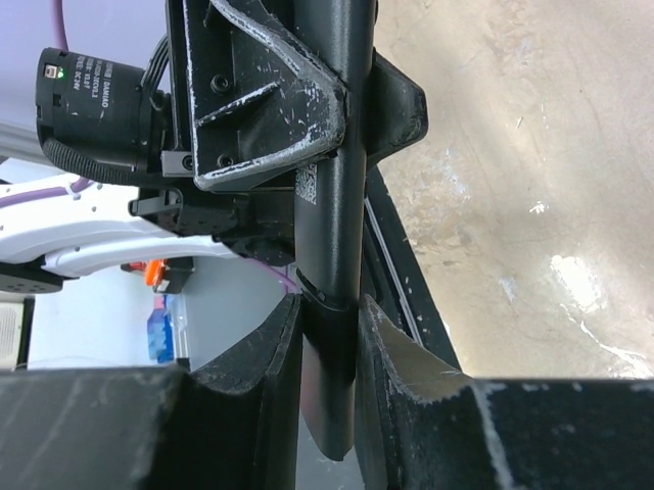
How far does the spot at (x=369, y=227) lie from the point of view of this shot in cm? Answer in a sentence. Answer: The camera sees the spot at (x=369, y=227) at a depth of 44.8cm.
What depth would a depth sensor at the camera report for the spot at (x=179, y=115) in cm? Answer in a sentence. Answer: The distance from the camera to the spot at (x=179, y=115) is 16.2cm.
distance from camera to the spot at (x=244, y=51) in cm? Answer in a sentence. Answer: The estimated depth of the spot at (x=244, y=51) from the camera is 13.9cm.
